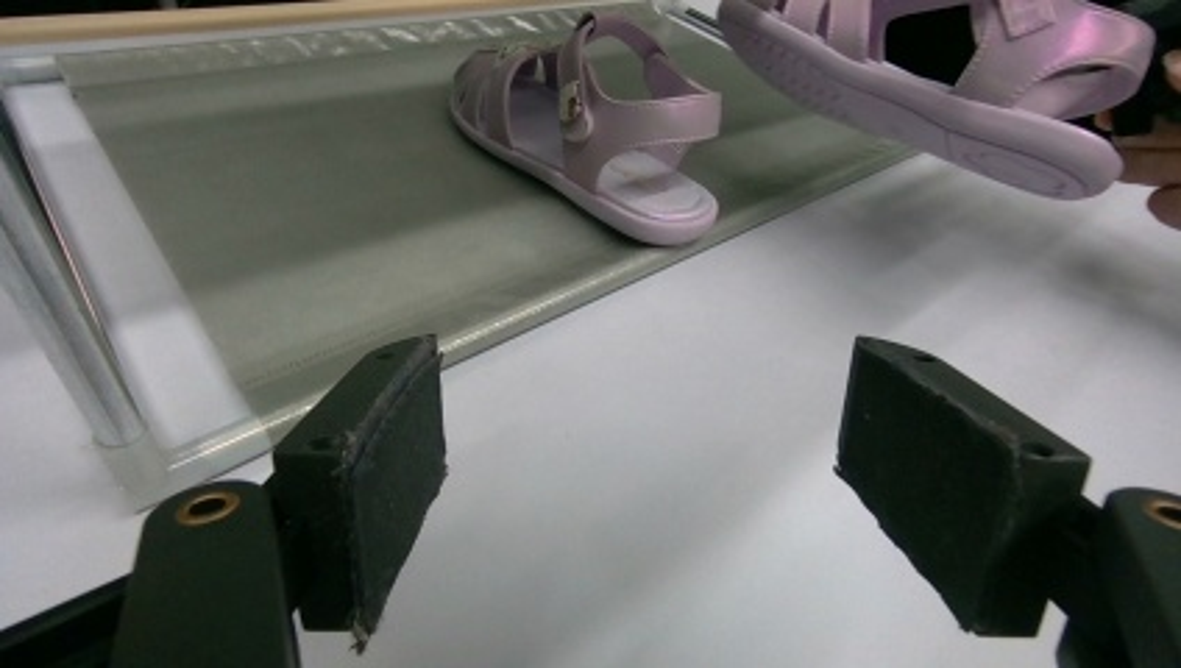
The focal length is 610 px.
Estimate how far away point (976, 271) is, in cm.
31.5
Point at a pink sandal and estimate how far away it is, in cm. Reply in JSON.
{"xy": [600, 146], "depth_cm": 24.9}
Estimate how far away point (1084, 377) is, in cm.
26.8
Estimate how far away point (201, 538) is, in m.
0.060
